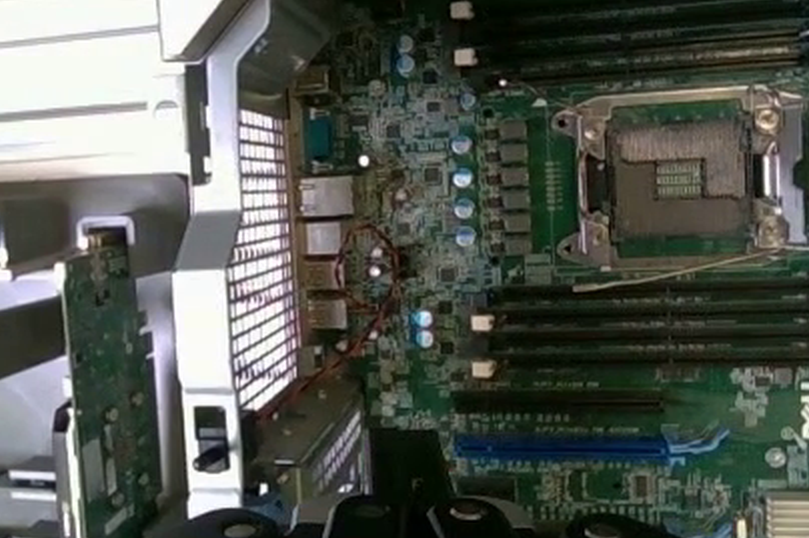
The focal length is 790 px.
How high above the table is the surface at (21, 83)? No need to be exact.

0 centimetres

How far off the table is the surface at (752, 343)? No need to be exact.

2 centimetres

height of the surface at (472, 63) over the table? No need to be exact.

3 centimetres

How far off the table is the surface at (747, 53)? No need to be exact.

2 centimetres

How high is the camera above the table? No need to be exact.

37 centimetres

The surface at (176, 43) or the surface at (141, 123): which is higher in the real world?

the surface at (176, 43)

